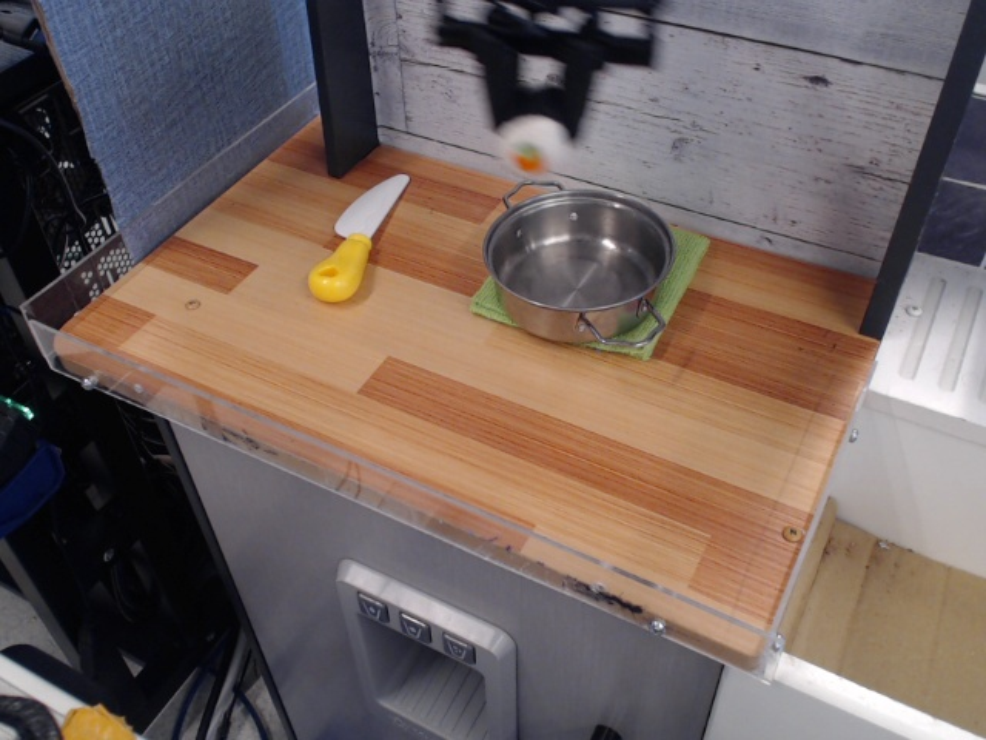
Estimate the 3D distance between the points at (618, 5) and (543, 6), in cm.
3.1
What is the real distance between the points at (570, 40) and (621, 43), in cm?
2.2
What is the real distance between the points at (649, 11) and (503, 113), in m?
0.079
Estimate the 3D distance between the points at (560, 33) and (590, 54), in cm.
2.2
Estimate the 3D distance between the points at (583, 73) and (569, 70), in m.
0.006
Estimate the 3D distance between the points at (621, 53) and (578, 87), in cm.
2.3
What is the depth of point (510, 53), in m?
0.410
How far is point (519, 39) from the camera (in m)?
0.411
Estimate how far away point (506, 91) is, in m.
0.420
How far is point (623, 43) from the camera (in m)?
0.401
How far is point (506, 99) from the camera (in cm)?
42.2
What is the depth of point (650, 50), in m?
0.399
